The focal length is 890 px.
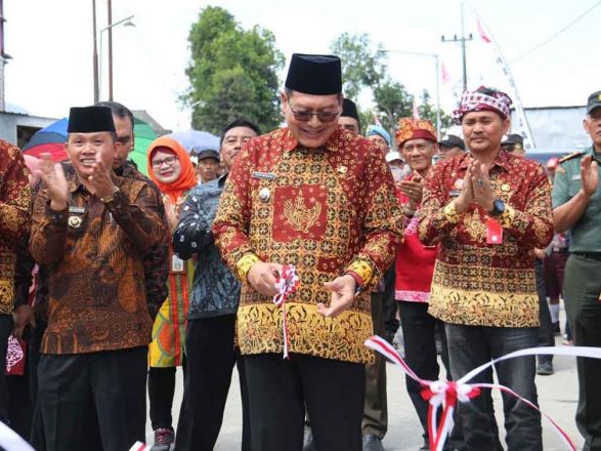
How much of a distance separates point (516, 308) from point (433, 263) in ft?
4.32

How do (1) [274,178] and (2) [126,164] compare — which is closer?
(1) [274,178]

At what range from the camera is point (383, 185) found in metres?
3.60

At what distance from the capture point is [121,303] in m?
3.92

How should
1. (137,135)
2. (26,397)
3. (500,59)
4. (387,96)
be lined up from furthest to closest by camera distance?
(387,96), (500,59), (137,135), (26,397)

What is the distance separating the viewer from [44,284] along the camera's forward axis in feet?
13.4

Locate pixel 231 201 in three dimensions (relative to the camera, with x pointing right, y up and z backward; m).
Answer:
(-0.28, 0.10, -3.57)

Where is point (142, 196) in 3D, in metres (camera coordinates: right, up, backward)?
(-0.74, 0.14, -4.13)

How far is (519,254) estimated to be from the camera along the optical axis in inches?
179

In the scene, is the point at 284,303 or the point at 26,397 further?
the point at 26,397

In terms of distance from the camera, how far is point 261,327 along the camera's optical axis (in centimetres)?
342

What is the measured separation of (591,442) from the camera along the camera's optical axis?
5.21 metres

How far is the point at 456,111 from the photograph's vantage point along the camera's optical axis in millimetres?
4744

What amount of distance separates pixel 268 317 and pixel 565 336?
8967mm

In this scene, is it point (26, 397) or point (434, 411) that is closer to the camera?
point (434, 411)

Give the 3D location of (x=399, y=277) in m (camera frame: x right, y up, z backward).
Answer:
(0.65, -0.34, -5.80)

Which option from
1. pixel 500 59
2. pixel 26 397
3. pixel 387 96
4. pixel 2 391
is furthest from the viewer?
pixel 387 96

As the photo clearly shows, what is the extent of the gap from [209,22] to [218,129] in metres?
14.9

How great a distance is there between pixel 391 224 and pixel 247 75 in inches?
2233

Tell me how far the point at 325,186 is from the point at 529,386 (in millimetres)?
1766

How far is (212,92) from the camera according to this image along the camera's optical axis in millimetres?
56785

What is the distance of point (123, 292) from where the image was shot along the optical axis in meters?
3.93

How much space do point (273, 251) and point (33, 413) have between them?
2295 millimetres
